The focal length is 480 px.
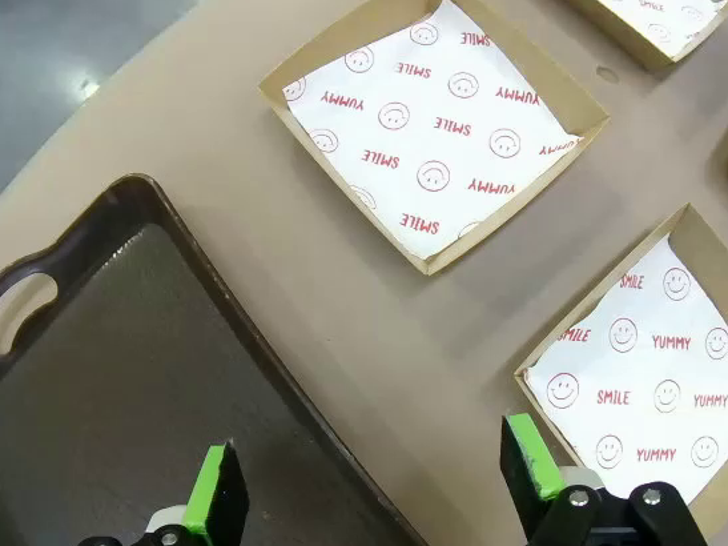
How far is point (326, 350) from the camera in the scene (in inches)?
9.73

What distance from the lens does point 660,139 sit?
0.24 metres

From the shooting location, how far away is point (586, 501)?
0.292 ft

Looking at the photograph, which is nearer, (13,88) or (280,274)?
(280,274)

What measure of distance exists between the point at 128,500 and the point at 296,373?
134mm

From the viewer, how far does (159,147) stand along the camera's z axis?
283mm

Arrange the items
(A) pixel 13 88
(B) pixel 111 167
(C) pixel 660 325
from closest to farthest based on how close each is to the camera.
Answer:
(C) pixel 660 325
(B) pixel 111 167
(A) pixel 13 88

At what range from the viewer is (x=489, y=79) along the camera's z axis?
0.26 m

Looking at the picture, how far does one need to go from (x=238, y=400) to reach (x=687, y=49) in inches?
13.95

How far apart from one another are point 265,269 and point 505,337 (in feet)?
0.43

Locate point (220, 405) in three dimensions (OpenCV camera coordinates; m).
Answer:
(-0.077, 0.071, 0.245)

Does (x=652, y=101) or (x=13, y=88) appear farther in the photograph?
(x=13, y=88)

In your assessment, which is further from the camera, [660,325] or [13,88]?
[13,88]

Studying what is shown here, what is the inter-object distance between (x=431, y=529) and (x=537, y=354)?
0.345 feet

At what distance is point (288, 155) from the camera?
0.884 ft

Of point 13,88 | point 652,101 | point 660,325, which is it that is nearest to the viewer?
point 660,325

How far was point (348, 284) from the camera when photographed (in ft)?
0.83

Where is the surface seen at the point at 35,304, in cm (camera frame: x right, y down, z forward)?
(-22.3, 2.0, 27.4)

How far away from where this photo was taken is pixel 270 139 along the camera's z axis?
27.3 centimetres

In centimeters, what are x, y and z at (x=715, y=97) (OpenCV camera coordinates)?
(23.4, -11.7, 24.5)

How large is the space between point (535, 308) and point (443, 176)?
0.280ft

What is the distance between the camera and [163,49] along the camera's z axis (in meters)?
0.30

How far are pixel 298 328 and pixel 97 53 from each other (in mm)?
1041
